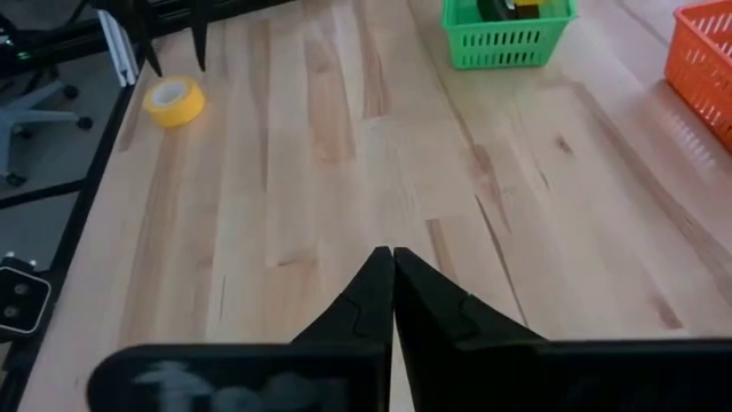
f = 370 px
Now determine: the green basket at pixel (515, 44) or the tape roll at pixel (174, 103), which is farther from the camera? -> tape roll
